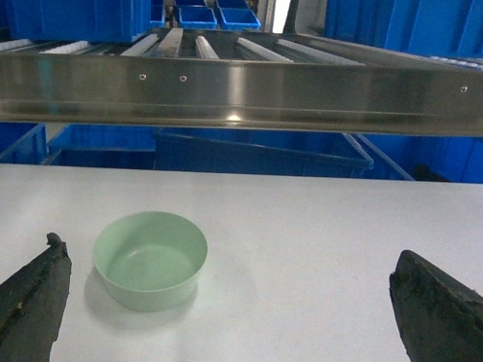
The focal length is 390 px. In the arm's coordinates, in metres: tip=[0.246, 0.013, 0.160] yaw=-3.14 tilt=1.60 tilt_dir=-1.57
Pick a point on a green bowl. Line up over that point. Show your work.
Green bowl: pixel (151, 259)
Spot straight below the gripper: below the picture
Gap right in the picture ≈ -0.061 m
Gap up in the picture ≈ 0.271 m
Picture right, in the arm's axes = (cos(yaw), sin(yaw)) = (cos(-3.14), sin(-3.14)) = (-1.000, -0.002)
Picture up, in the arm's axes = (-sin(yaw), cos(yaw)) = (0.002, -1.000)
Move = gap right × picture right + gap up × picture up = -0.061 × (-1.000, -0.002) + 0.271 × (0.002, -1.000) = (0.062, -0.271) m
Target = tip + move = (0.246, 0.013) + (0.062, -0.271) = (0.308, -0.258) m
Length of the move = √(0.062² + (-0.271)²) = 0.278 m
Lined up before the move (within 0.02 m)? 0.278 ≥ 0.02, so no
